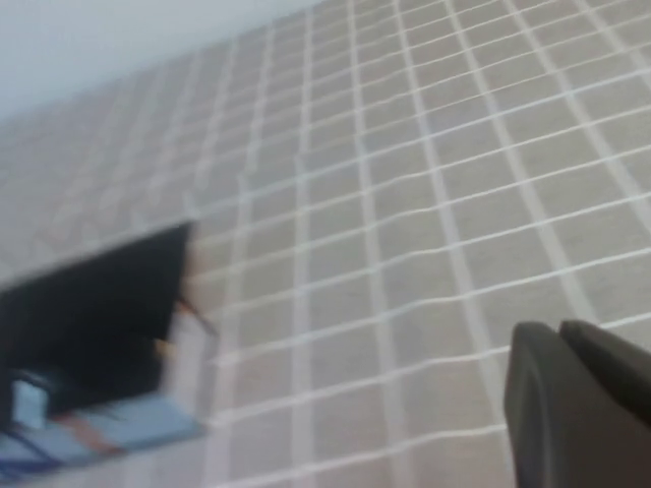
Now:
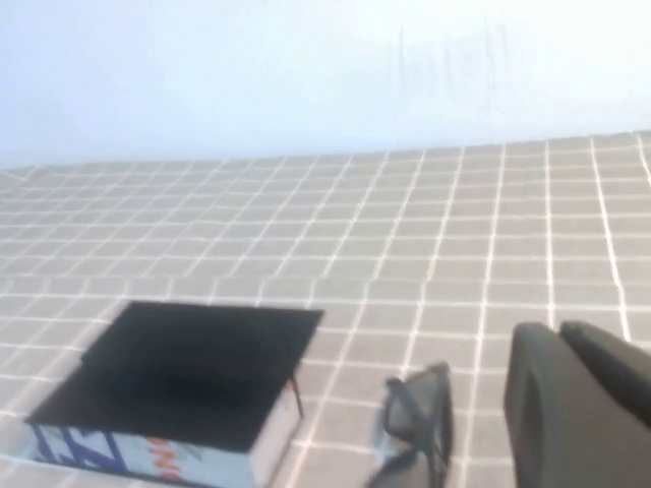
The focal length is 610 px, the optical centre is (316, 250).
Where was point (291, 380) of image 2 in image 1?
[182, 303]
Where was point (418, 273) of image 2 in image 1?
[293, 151]
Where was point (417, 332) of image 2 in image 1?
[305, 210]
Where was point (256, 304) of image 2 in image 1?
[137, 238]
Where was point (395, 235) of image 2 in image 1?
[262, 117]
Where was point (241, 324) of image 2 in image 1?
[119, 264]
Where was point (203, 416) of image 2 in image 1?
[102, 370]
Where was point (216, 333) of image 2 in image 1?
[94, 282]
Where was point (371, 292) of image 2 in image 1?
[251, 185]
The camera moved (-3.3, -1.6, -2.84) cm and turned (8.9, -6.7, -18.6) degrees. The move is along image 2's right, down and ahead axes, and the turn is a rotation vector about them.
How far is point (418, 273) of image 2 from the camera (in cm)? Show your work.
In image 1: (293, 151)
Lens distortion: small
Corrected for the turn = (293, 151) rotated by (-8.9, 6.7, 18.6) degrees = (381, 254)
Parallax in x = 381 - 418 = -37 px
Pixels from centre = 381 - 316 = 65 px
Depth = (focal length * move right - pixels from centre * move ahead) / parallax = (610 * (-3.3) - 65 * (-2.84)) / (-37) = (-2013 - (-184.6)) / (-37) = -1828.4 / (-37) = 49.4 cm
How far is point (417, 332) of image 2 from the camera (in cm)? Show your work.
In image 1: (305, 210)
Lens distortion: small
Corrected for the turn = (305, 210) rotated by (-8.9, 6.7, 18.6) degrees = (374, 314)
Parallax in x = 374 - 417 = -43 px
Pixels from centre = 374 - 316 = 58 px
Depth = (focal length * move right - pixels from centre * move ahead) / parallax = (610 * (-3.3) - 58 * (-2.84)) / (-43) = (-2013 - (-164.72)) / (-43) = -1848.28 / (-43) = 43.0 cm
